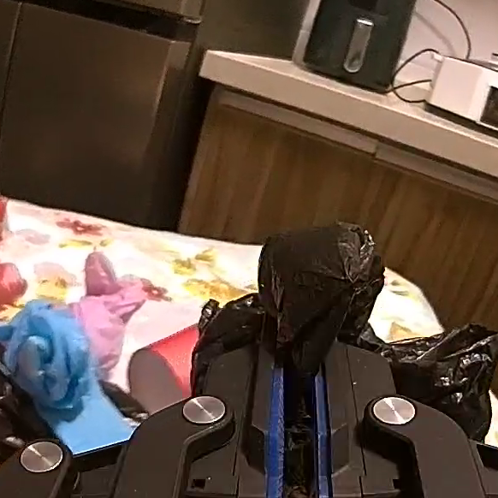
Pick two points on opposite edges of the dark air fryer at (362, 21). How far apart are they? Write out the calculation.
True size ≈ 21.8 cm
Endpoints: (318, 8), (406, 35)
Apparent size = sqrt((406 - 318)^2 + (35 - 8)^2) = 92 px
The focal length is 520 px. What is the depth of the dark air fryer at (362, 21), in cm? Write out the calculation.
Distance from the camera = focal length * true size / apparent size = 520 * 21.8 / 92 = 123.2 cm
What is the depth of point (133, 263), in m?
0.415
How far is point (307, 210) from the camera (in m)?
0.935
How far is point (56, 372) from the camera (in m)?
0.163
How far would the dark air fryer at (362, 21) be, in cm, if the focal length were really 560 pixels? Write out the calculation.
Distance from the camera = focal length * true size / apparent size = 560 * 21.8 / 92 = 132.7 cm
